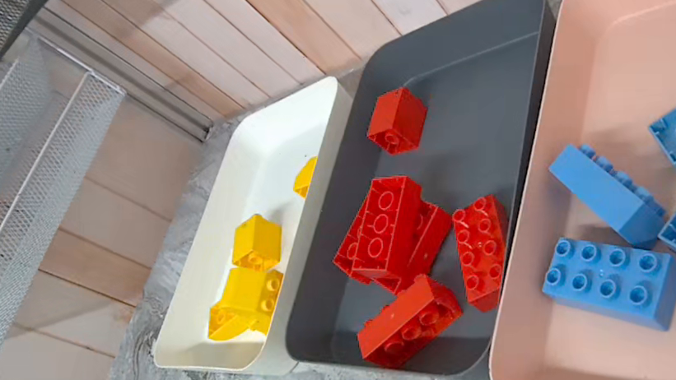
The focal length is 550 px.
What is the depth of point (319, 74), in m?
0.69
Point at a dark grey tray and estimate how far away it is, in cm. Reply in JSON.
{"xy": [476, 57], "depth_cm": 46.6}
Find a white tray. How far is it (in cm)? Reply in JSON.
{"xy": [289, 133], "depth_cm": 62.5}
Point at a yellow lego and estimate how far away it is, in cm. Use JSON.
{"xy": [256, 243], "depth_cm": 51.4}
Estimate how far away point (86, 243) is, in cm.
75.5
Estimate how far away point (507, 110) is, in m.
0.41
